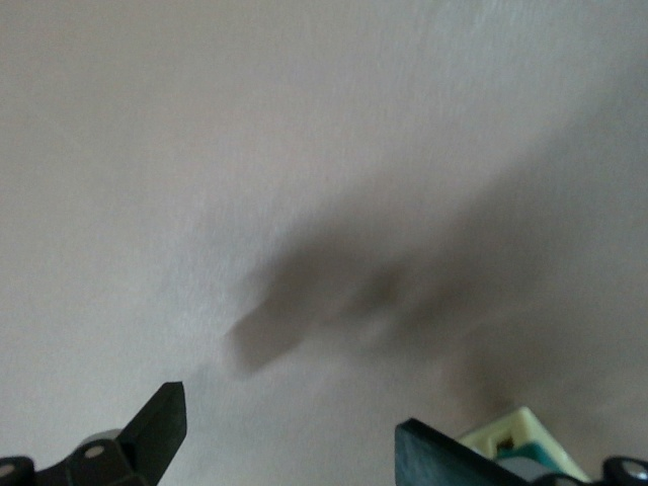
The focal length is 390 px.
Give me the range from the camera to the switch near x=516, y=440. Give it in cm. 12.8
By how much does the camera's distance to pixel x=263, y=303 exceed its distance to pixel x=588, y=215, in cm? 3.6
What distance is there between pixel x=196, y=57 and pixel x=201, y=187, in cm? 4.5
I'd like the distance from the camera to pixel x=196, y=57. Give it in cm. 13.2
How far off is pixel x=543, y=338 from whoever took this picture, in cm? 12.9
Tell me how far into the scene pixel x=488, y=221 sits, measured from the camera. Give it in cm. 12.4
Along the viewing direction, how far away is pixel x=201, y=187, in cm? 14.5
